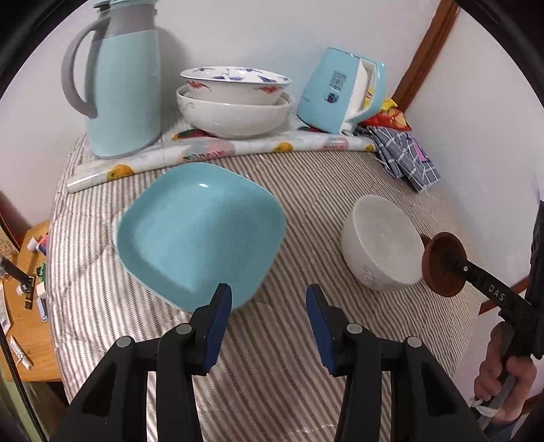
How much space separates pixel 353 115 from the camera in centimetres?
35.7

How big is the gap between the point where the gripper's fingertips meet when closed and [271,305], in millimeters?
75

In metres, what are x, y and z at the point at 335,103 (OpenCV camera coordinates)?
(0.137, -0.273, 0.352)

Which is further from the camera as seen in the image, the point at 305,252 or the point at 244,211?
the point at 305,252

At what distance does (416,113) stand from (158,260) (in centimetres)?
91.5

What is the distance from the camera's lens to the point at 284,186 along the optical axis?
289 millimetres

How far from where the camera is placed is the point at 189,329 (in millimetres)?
75

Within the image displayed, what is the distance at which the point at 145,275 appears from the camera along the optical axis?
154 mm

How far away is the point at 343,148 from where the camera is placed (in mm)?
387

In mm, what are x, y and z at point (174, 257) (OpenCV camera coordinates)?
(-89, 20, 183)

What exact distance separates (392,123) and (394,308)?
50.0 centimetres

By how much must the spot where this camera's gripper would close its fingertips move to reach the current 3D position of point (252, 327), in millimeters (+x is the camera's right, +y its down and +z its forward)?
(-15, 50, 50)

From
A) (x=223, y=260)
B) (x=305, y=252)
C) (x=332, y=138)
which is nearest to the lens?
(x=223, y=260)

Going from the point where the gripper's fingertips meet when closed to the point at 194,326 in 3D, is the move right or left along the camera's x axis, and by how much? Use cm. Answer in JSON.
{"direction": "left", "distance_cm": 3.1}

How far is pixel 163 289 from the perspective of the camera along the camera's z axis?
152 millimetres

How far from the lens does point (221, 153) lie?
271mm

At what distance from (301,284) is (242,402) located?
0.134 metres

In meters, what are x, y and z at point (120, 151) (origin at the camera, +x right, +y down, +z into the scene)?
(-0.214, -0.122, 0.227)

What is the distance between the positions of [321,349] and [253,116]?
272mm

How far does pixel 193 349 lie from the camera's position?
0.069 metres

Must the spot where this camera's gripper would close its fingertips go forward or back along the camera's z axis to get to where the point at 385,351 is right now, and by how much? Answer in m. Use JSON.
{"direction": "back", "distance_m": 0.065}

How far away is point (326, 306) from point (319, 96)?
0.427 m

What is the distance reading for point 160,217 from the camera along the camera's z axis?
195 mm

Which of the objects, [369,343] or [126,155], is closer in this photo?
[369,343]

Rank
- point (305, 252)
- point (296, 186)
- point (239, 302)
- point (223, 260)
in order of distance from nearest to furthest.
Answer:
point (239, 302)
point (223, 260)
point (305, 252)
point (296, 186)

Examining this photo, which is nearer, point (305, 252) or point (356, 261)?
point (356, 261)

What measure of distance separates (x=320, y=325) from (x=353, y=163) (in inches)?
15.25
